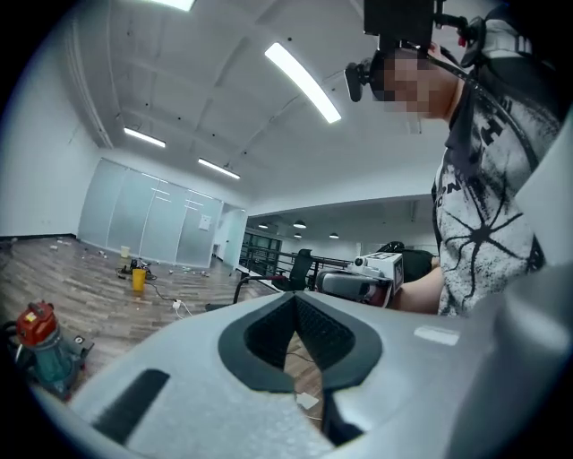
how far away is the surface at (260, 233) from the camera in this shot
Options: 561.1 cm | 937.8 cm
561.1 cm
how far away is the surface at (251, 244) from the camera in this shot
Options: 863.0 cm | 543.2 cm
543.2 cm
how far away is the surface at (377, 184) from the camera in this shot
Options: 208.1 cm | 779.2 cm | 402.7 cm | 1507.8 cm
208.1 cm
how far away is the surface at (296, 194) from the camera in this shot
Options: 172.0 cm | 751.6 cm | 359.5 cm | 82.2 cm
359.5 cm
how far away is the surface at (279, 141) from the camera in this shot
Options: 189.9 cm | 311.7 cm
311.7 cm
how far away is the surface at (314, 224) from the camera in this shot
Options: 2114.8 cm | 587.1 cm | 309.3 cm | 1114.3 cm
587.1 cm
